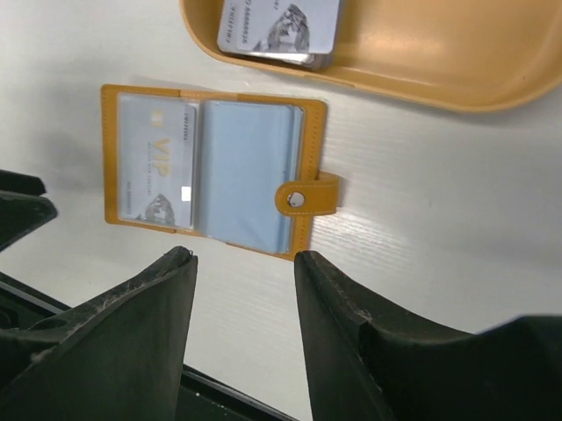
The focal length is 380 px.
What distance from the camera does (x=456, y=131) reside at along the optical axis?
0.207m

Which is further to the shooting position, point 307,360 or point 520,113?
point 520,113

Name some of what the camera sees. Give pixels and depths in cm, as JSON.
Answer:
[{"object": "orange tray", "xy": [425, 88], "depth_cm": 20.4}, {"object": "snap strap", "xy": [306, 197], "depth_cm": 22.1}]

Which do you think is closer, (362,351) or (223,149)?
(362,351)

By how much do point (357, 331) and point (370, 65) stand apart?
180 mm

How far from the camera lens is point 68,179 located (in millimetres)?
324

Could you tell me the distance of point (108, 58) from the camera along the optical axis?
0.915ft

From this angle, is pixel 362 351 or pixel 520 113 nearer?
pixel 362 351

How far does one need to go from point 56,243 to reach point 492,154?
361mm

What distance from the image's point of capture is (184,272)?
0.406 ft

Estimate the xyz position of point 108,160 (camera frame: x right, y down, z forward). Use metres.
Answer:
(-0.124, -0.036, 0.261)

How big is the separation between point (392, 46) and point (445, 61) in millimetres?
28

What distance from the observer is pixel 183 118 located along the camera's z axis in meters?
0.249

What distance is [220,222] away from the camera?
10.23 inches

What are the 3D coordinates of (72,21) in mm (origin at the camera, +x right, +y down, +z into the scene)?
(-165, -150, 284)

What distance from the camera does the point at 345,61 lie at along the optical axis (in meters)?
0.217

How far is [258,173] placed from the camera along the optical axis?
0.793ft

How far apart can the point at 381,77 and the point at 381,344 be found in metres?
0.184
